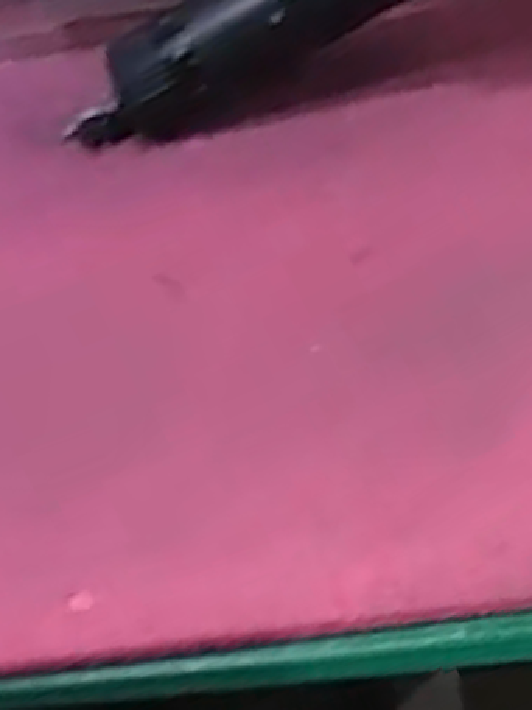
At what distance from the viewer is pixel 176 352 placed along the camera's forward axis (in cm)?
38.8

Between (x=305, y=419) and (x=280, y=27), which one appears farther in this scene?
(x=280, y=27)

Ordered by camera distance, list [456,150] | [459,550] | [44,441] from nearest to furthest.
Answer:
[459,550] < [44,441] < [456,150]

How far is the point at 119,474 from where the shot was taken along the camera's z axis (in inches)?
14.51

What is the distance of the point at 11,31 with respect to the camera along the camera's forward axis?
1.505 ft

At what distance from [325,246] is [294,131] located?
0.052 metres

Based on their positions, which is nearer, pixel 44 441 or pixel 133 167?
pixel 44 441

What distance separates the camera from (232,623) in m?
0.338

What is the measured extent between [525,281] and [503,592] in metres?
0.104

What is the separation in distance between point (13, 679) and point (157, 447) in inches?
3.07

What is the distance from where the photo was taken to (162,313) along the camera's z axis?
39.7cm

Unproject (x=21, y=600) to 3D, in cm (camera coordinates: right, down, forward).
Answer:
(-6.9, 6.9, 35.0)

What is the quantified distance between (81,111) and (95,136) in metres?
0.011

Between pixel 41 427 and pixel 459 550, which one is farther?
pixel 41 427

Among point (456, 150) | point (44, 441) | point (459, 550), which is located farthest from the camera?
point (456, 150)

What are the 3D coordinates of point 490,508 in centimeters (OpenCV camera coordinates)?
(6.4, 4.3, 35.0)

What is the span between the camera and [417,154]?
0.422 m

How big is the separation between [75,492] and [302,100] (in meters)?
0.156

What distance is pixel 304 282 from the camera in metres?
0.396

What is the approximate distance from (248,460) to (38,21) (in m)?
0.190

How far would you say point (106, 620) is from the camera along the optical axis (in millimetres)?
342

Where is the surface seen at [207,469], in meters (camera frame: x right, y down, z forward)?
(-0.017, 0.033, 0.364)

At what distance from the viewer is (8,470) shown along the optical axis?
37.7cm
